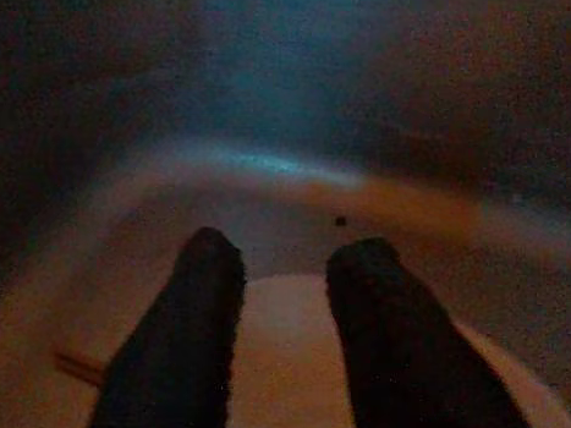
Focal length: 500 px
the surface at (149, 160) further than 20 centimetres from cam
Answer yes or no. Yes
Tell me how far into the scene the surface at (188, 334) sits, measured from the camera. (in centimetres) 6.5 centimetres
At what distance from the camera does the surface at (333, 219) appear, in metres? 0.324 metres
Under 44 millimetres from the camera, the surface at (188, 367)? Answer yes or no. No
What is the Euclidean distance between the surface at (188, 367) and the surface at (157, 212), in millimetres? 266 millimetres
